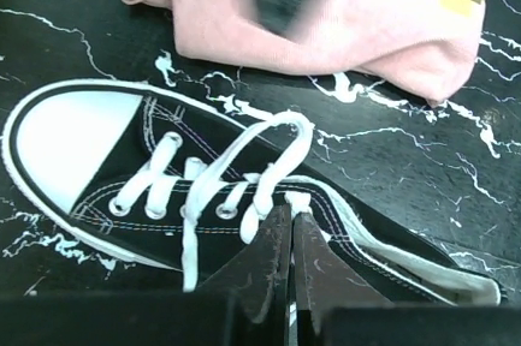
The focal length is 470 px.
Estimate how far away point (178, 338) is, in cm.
3.2
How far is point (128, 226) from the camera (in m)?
0.220
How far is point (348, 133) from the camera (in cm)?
29.0
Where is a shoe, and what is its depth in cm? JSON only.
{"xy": [152, 177], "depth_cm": 21.5}
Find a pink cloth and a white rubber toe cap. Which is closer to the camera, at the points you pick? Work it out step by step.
Pink cloth: at (392, 11), depth ≈ 28.3 cm
White rubber toe cap: at (69, 131), depth ≈ 22.3 cm
Compare the depths: 22.3 < 28.3
Closer to the camera: white rubber toe cap
